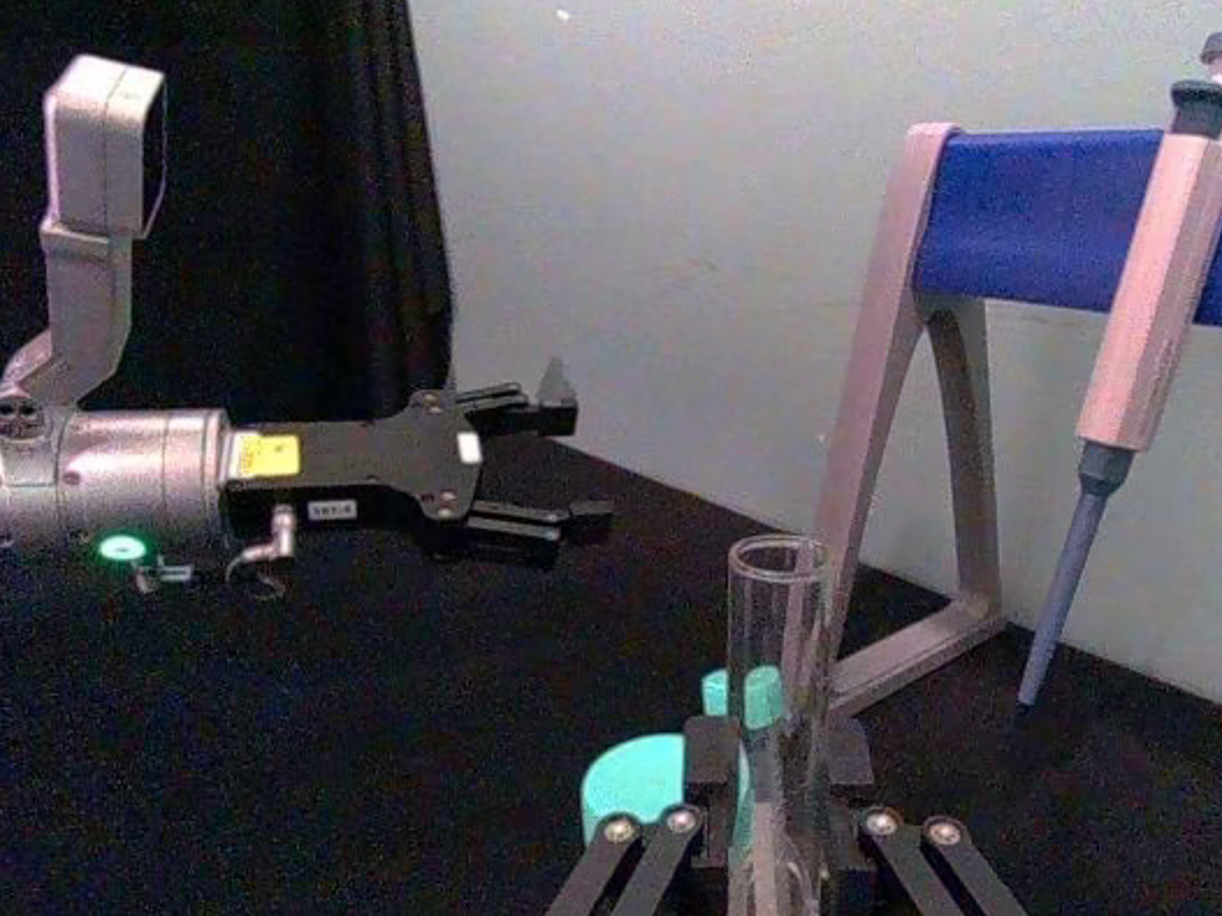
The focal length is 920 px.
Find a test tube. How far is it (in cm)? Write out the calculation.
Location: (761, 687)
Edges: (738, 730), (824, 730)
Size in pixels = 824 − 738 = 86 px
True size ≈ 1.3 cm
Depth = focal length × true size / size in pixels = 920 × 1.3 / 86 = 13.9 cm
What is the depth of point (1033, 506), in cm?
51.2
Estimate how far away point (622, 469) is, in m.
0.799
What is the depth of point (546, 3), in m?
0.754
